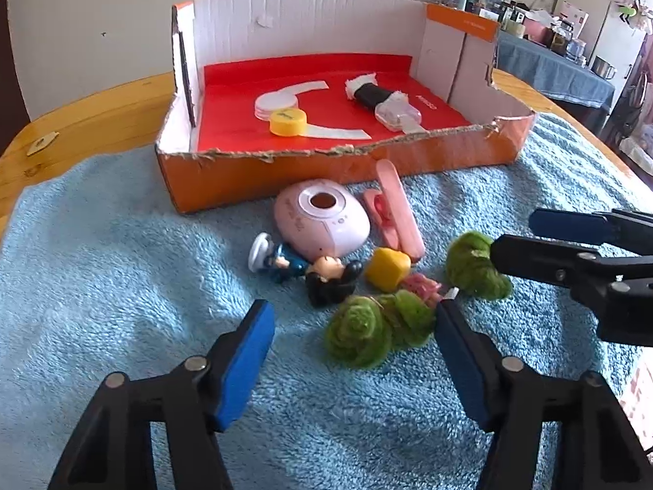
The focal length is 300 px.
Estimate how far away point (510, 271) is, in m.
0.12
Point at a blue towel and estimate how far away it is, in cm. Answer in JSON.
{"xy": [103, 282], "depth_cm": 12.5}
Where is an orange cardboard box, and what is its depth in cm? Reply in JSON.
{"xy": [218, 155], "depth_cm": 13.5}
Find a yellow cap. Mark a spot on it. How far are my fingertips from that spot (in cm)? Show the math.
Where the fingertips would meet: pixel (352, 305), depth ≈ 13.1 cm
Yellow cap: pixel (285, 122), depth ≈ 21.7 cm
Forward = object depth - fingertip depth = 21.7 - 13.1 = 8.6 cm
Right of the fingertips ≈ -5.1 cm
Down from the fingertips ≈ -11.5 cm
Distance = √(forward² + right² + down²) = √(8.6² + (-5.1)² + (-11.5)²) = 15.2 cm
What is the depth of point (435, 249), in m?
0.17
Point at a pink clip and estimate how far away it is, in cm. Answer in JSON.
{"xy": [390, 211], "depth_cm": 16.0}
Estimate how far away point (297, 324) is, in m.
0.13
